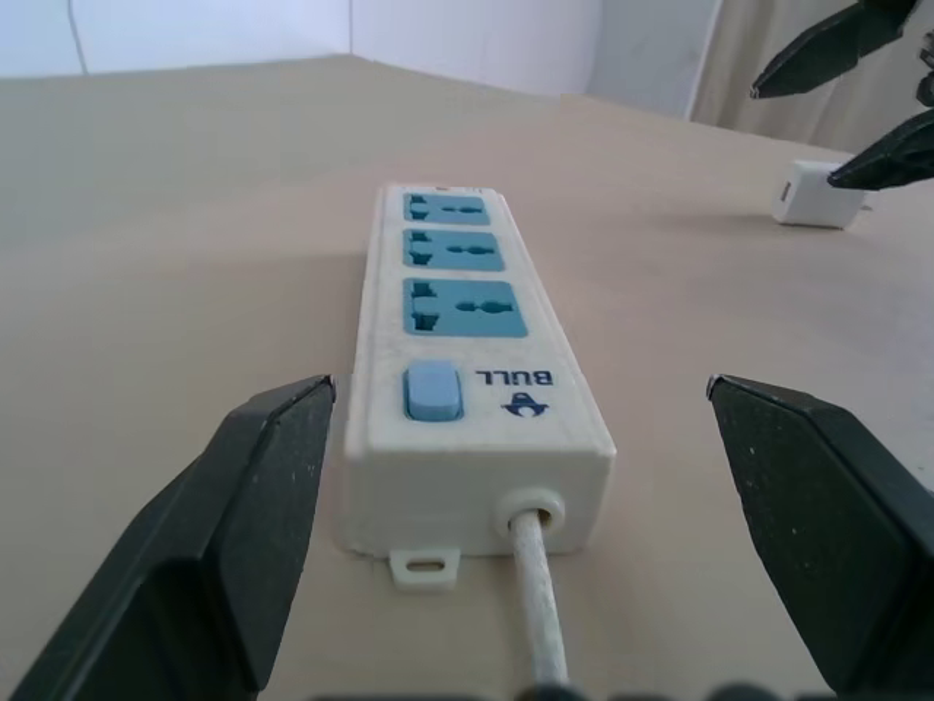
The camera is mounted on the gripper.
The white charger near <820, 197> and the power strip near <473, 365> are 31.8 cm apart.
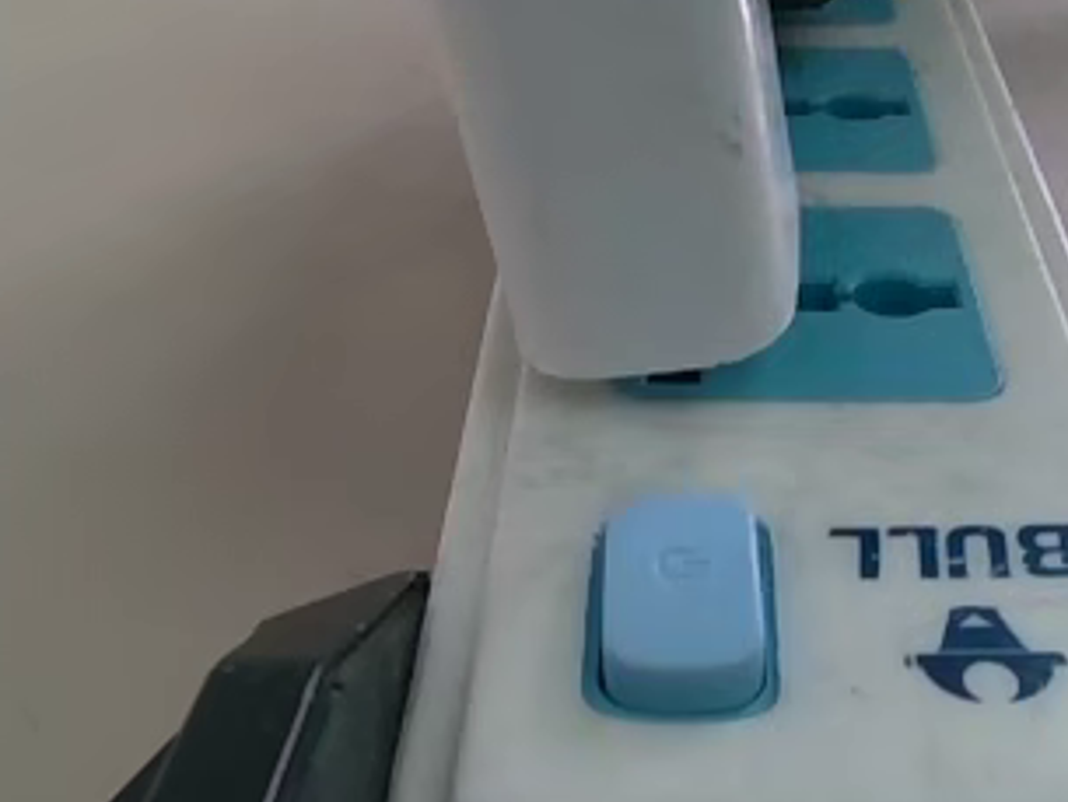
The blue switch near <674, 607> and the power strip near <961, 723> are 2.0 cm apart.
